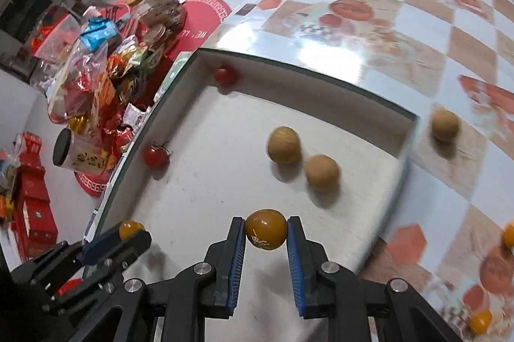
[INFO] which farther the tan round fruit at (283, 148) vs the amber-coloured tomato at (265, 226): tan round fruit
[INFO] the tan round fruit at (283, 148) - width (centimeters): 2.4
